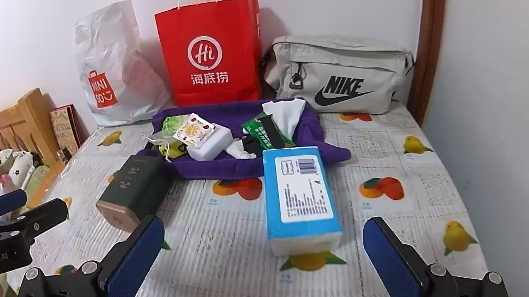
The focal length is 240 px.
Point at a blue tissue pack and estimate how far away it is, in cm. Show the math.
Pixel: (300, 196)
Endpoints: (265, 205), (331, 195)
Size in pixels = sqrt((331 - 265)^2 + (205 - 195)^2) = 67 px
Real size ≈ 8.7 cm
Distance = focal length * real size / size in pixels = 240 * 8.7 / 67 = 31.2 cm
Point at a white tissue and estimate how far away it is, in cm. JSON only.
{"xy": [284, 113], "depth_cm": 48.0}
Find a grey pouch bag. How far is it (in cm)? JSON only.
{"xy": [340, 73], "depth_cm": 50.5}
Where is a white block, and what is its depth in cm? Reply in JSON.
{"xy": [211, 144], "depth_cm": 43.6}
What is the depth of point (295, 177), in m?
0.328
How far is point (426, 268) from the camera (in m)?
0.065
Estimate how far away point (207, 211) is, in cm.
36.4
